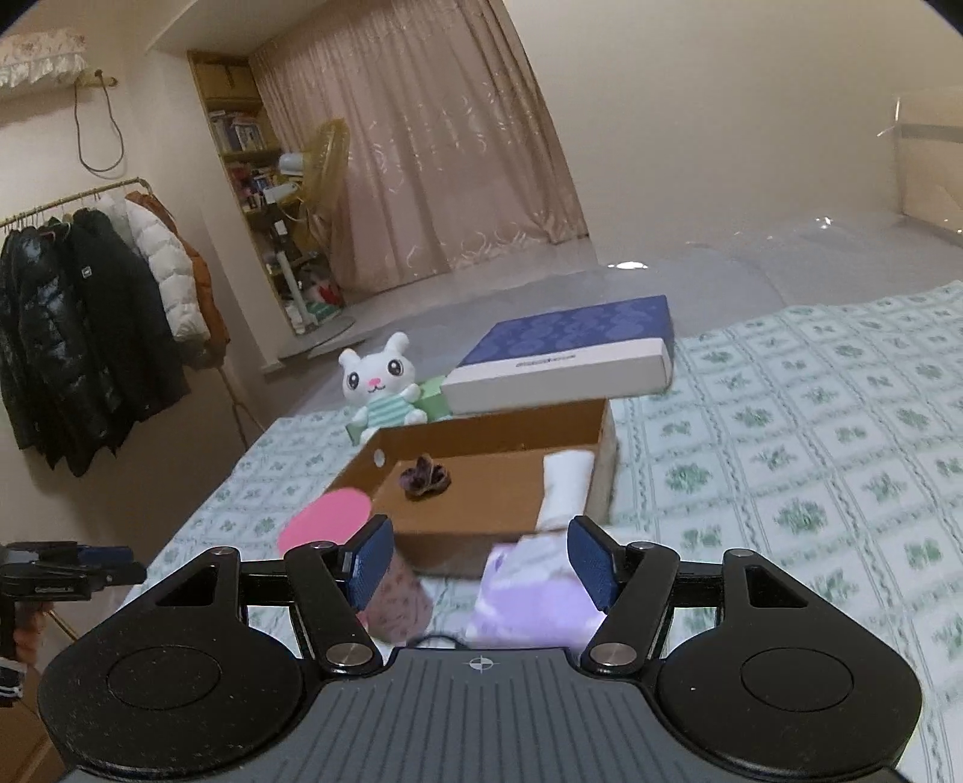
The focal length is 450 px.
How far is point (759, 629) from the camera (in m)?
0.060
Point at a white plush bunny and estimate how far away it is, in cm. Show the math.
Location: (380, 386)
Edges: (346, 398), (414, 377)
Apparent size = √((414 − 346)² + (398 − 377)²) = 71 px
Actual size ≈ 11.7 cm
Depth = focal length × actual size / apparent size = 450 × 11.7 / 71 = 74.2 cm
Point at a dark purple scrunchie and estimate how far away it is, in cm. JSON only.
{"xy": [425, 476], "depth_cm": 56.2}
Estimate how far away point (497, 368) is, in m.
0.712
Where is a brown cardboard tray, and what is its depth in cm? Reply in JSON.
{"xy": [464, 518], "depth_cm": 51.2}
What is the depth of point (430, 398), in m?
0.758
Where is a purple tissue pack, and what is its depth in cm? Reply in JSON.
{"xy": [530, 594], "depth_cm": 30.1}
